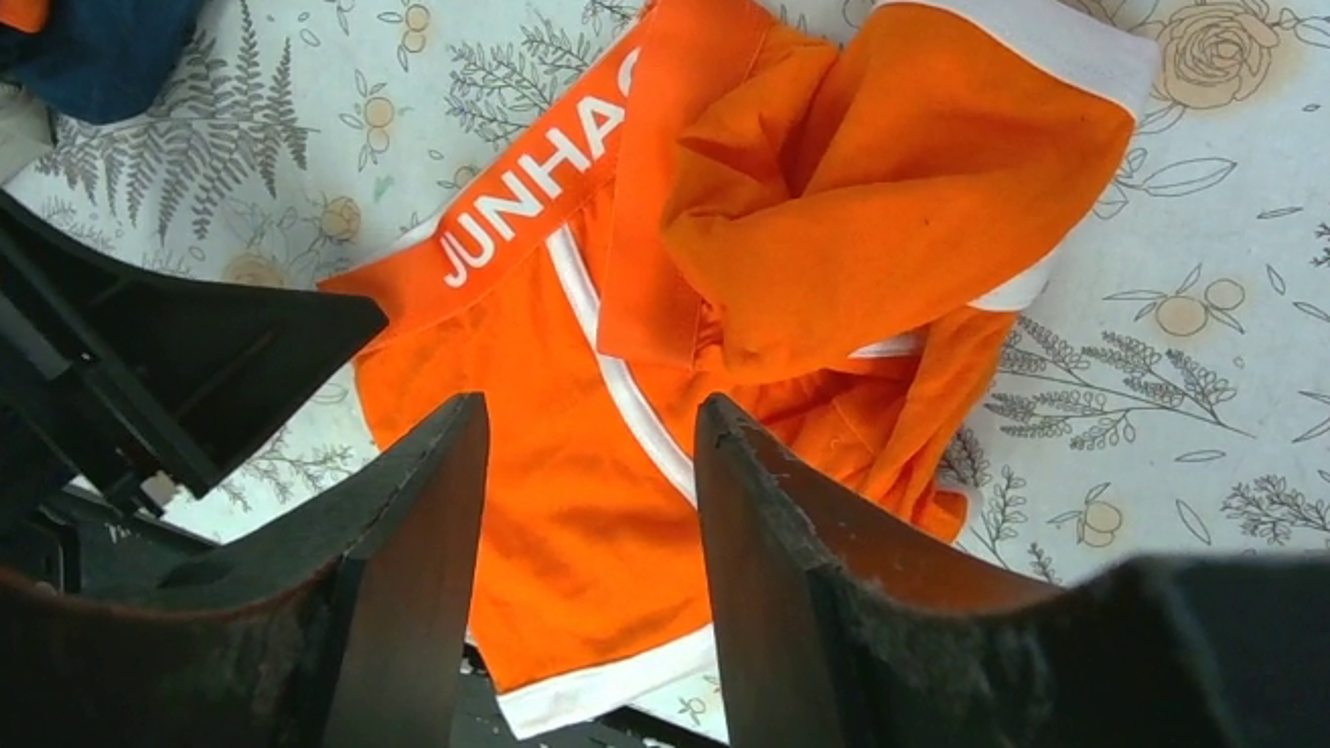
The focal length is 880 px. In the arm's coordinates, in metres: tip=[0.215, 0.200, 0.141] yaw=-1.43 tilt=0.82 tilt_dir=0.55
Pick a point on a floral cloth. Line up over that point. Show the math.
Floral cloth: pixel (1207, 418)
Going straight down, the gripper lands at: (730, 329)
Error right in the picture ≈ 0.119 m
Error up in the picture ≈ -0.025 m
Picture right, in the arm's axes = (cos(yaw), sin(yaw)) = (cos(-1.43), sin(-1.43)) = (0.140, -0.990)
Picture up, in the arm's axes = (-sin(yaw), cos(yaw)) = (0.990, 0.140)
Move = error right * picture right + error up * picture up = 0.119 * (0.140, -0.990) + (-0.025) * (0.990, 0.140) = (-0.008, -0.121) m
New position = tip + move = (0.215, 0.200) + (-0.008, -0.121) = (0.207, 0.079) m
Length of the move = sqrt((-0.008)^2 + (-0.121)^2) = 0.121 m
Lined up to begin with (within 0.02 m)? 0.121 >= 0.02, so no
